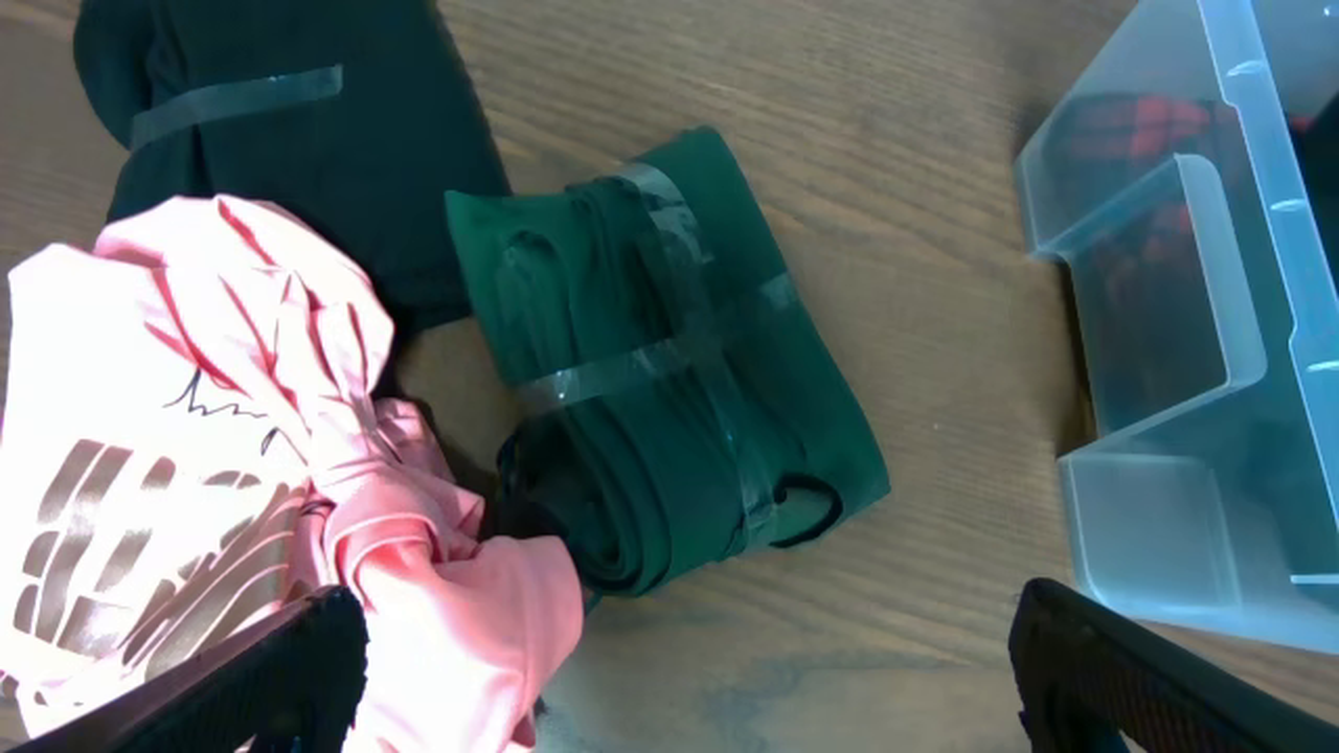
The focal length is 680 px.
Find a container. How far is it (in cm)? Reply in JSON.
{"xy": [1132, 185], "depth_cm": 25.9}
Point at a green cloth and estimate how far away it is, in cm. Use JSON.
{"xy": [639, 469], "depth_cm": 23.2}
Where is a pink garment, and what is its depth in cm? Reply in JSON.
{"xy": [216, 482], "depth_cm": 22.1}
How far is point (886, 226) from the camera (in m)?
0.34
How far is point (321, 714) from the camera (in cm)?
8.4
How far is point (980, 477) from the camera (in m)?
0.30
